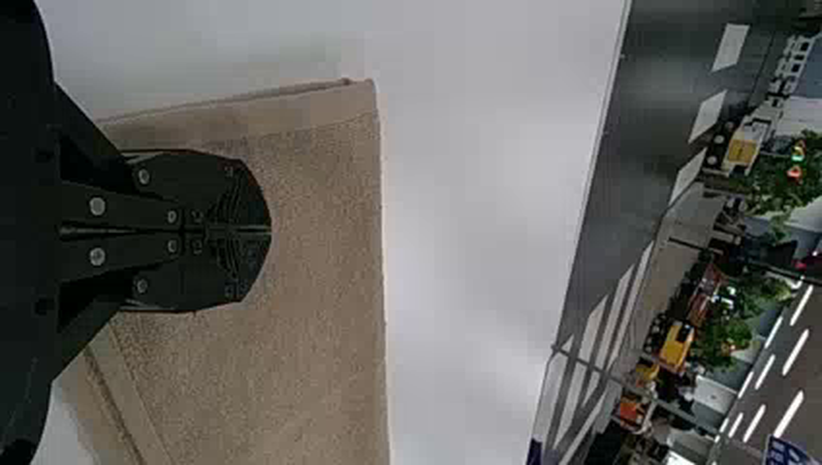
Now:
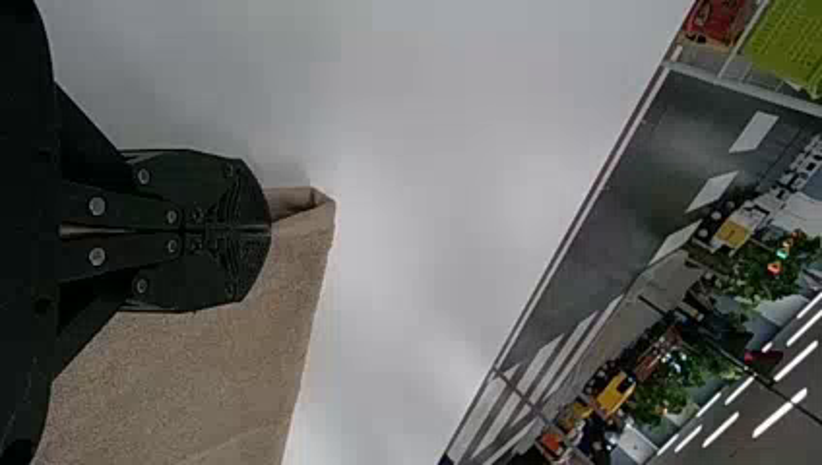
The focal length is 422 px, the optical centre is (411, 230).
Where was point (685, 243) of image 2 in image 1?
[697, 174]
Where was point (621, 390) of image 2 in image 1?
[681, 340]
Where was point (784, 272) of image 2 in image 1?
[805, 174]
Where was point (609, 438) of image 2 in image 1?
[684, 394]
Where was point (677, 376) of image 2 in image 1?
[732, 312]
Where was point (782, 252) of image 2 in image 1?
[797, 156]
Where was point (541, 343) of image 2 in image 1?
[589, 310]
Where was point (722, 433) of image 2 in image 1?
[797, 355]
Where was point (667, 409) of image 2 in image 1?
[734, 346]
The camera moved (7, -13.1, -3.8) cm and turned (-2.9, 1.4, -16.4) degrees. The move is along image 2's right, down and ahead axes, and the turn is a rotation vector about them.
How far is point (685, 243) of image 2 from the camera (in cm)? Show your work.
In image 1: (697, 174)
Lens distortion: small
With the camera's turn undone = (697, 174) rotated by (2.9, -1.4, 16.4) degrees = (690, 234)
Shift in y = 234 - 243 = -9 px, too small to triangulate
Depth by eye ~ 737.9 cm
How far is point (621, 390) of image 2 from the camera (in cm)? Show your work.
In image 1: (681, 340)
Lens distortion: small
With the camera's turn undone = (681, 340) rotated by (2.9, -1.4, 16.4) degrees = (625, 384)
Shift in y = 384 - 390 = -6 px, too small to triangulate
Depth by eye ~ 839.9 cm
